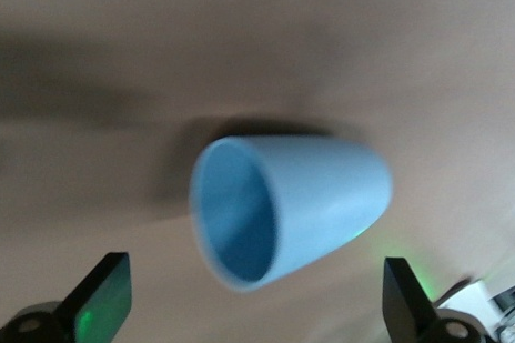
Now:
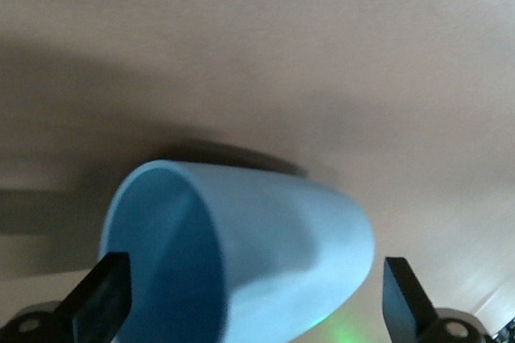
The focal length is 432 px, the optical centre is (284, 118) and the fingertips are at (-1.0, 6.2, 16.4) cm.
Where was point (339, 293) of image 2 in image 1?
[364, 220]
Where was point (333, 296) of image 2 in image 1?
[364, 219]
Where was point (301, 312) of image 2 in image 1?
[342, 228]
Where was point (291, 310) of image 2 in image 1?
[332, 228]
